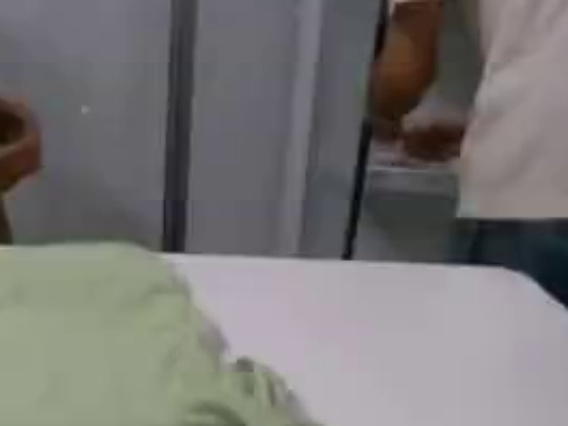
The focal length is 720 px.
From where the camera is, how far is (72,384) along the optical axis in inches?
15.73

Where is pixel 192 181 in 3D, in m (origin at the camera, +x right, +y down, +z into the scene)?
(-0.243, -0.079, 1.892)

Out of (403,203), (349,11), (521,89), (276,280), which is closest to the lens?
(276,280)

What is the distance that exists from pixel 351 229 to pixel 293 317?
0.661 meters

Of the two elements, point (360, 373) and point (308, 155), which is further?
point (308, 155)

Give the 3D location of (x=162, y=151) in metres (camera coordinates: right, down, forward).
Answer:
(-0.317, -0.155, 1.865)

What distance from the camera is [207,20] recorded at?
1.786m

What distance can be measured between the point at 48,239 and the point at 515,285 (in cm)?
150.3

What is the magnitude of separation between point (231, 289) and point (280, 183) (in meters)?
1.348

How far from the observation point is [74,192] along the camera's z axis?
1.862 m

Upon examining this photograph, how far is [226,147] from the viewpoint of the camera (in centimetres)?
187.8

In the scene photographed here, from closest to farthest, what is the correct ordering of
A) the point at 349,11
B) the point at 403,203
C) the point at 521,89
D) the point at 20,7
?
1. the point at 521,89
2. the point at 403,203
3. the point at 349,11
4. the point at 20,7

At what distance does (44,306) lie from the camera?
1.628ft

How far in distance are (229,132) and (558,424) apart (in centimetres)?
150.9

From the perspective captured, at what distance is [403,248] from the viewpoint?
1.244 meters

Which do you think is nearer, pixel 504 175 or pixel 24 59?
pixel 504 175

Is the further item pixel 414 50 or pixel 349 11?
pixel 349 11

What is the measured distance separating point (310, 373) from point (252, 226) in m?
1.503

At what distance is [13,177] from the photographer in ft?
3.705

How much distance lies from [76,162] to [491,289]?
4.671 ft

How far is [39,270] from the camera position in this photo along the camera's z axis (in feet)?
1.820

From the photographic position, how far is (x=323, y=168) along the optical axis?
1.497m

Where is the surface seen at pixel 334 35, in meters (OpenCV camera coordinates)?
(0.099, -0.354, 1.502)
